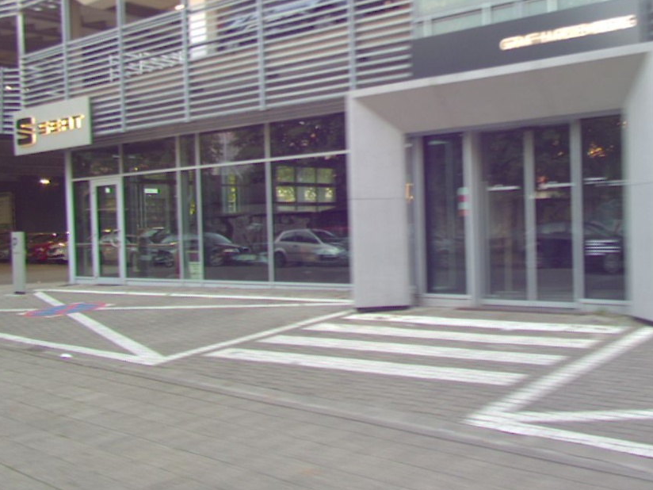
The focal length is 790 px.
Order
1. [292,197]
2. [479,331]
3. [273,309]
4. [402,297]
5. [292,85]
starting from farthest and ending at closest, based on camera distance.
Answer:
[292,197]
[292,85]
[273,309]
[402,297]
[479,331]

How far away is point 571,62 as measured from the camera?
8.85 m

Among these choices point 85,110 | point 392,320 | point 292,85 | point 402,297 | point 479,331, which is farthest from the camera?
point 85,110

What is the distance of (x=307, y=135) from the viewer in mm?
32579

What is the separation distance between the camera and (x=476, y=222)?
10.9 m

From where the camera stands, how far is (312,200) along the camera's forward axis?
3315cm

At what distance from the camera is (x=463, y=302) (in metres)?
11.0

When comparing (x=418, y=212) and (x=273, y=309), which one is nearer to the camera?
(x=418, y=212)

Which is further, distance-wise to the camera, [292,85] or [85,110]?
[85,110]

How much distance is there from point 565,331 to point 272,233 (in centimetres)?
760

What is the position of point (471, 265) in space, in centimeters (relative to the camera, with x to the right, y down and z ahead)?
(204, 27, 1089)

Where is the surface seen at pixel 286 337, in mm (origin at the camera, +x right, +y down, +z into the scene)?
(-474, 1120, 10007)

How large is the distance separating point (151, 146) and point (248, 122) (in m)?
4.44

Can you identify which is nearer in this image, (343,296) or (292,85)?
(343,296)

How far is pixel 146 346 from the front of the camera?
1042 centimetres

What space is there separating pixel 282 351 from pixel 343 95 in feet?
17.0

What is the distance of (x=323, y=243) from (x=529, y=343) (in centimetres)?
741

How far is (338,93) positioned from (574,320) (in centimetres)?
564

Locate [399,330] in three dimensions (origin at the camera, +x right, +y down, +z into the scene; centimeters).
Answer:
(91, 103, 974)

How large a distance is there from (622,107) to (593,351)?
3.17 m

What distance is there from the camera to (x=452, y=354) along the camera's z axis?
26.3 ft

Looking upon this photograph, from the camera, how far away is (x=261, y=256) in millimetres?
16740

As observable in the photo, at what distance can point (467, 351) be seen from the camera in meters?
8.14
